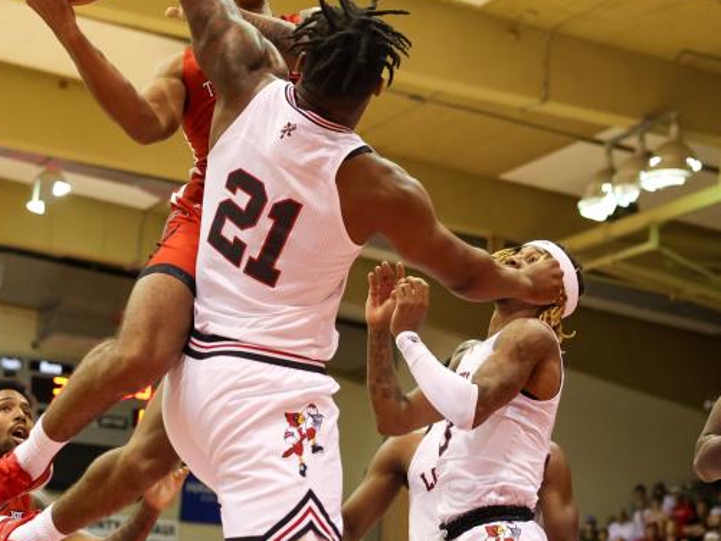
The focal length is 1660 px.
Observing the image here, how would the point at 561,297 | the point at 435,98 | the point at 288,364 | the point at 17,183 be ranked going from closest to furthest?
the point at 288,364 → the point at 561,297 → the point at 435,98 → the point at 17,183

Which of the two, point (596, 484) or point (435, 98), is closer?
point (435, 98)

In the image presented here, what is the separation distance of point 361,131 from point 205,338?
15.6 metres

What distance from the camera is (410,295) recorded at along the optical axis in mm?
5549

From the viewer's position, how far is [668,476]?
3003 centimetres

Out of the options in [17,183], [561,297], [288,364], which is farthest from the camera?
[17,183]

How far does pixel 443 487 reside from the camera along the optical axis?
6.64m

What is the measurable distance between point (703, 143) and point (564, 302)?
1183cm

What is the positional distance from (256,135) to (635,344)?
2423 centimetres

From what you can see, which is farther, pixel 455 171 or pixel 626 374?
pixel 626 374

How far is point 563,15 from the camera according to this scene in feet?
54.3

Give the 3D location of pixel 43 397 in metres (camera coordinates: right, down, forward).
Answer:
(-5.48, 2.21, 28.49)

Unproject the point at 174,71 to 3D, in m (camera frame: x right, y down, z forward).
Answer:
(-0.63, -0.67, 5.57)

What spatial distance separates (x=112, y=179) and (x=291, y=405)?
64.6 ft

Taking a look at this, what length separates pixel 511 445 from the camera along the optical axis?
6.54 m

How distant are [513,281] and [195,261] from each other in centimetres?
100

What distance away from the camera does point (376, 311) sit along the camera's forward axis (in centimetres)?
554

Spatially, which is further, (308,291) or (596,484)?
(596,484)

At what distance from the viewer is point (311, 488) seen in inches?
183

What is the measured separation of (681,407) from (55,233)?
11.6 meters

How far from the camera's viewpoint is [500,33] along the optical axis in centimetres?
1667

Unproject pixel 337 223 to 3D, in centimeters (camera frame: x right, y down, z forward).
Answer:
(-7, -14, 480)

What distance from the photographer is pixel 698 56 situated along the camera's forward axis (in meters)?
17.3
